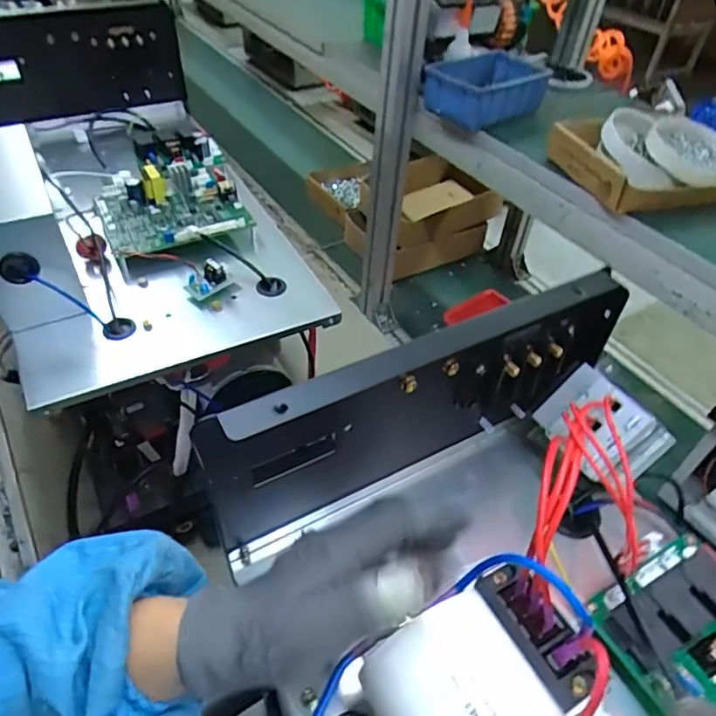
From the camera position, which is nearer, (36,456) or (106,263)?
(106,263)

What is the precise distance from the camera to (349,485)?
396 millimetres

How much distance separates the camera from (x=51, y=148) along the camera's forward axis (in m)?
0.80

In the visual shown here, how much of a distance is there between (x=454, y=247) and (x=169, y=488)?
78.4 cm

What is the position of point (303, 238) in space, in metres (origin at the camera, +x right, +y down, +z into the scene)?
(-0.128, -0.279, 1.314)

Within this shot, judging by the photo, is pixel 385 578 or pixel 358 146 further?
pixel 358 146

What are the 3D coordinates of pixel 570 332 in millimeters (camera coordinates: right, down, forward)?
(146, -18, 386)

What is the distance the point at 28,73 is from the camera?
29.73 inches

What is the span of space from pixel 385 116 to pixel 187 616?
0.75m

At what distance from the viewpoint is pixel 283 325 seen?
1.770ft

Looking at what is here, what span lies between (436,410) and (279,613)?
16.5cm

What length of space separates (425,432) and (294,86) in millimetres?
1942

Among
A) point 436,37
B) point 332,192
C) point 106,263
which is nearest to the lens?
point 106,263

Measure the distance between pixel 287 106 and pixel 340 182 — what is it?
73.9 centimetres

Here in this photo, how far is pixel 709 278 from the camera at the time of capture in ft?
1.77

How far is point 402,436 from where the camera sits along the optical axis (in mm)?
379

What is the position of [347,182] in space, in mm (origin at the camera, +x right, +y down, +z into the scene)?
(-27, -431, 1380)

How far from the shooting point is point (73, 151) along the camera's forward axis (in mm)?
779

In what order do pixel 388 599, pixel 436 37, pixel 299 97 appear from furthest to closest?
pixel 299 97, pixel 436 37, pixel 388 599

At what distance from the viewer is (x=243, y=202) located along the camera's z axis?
2.122ft

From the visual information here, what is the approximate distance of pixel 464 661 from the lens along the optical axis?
26.2 cm

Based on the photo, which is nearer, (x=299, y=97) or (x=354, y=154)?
(x=354, y=154)

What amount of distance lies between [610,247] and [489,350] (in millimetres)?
345
